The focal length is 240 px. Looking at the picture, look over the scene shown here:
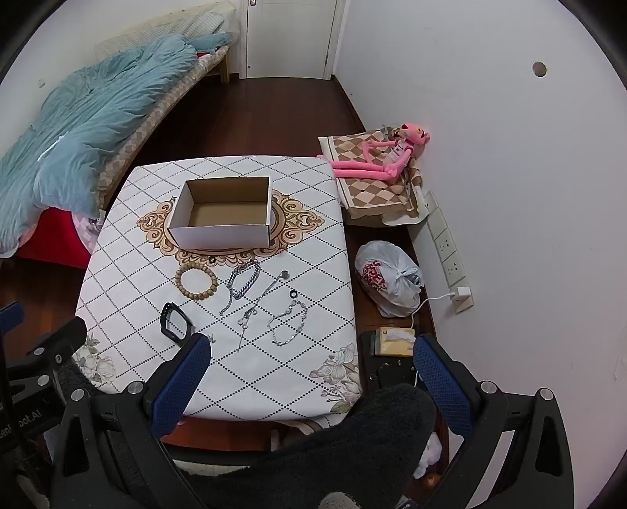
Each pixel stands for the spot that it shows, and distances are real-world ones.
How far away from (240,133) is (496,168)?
1424mm

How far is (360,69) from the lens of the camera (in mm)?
1290

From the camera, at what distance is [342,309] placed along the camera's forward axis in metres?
0.406

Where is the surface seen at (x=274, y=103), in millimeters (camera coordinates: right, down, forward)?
(-299, -1310, 1603)

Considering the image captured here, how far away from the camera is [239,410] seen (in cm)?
30.9

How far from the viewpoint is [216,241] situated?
0.411m

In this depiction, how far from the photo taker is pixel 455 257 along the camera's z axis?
0.680m

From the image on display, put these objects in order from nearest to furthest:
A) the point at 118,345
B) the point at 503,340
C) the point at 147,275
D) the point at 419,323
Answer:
1. the point at 118,345
2. the point at 147,275
3. the point at 503,340
4. the point at 419,323

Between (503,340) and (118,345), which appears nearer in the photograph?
(118,345)

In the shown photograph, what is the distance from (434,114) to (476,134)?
24.5 cm

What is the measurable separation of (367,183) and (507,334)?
725 millimetres

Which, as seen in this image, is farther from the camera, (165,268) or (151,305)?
(165,268)

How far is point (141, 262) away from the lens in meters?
0.398

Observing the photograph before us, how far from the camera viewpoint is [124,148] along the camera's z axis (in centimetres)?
57.5

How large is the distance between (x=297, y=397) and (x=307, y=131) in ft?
5.068

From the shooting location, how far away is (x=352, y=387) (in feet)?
1.136

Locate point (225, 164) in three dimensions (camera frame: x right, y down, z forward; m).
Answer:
(-0.217, -0.257, 0.545)
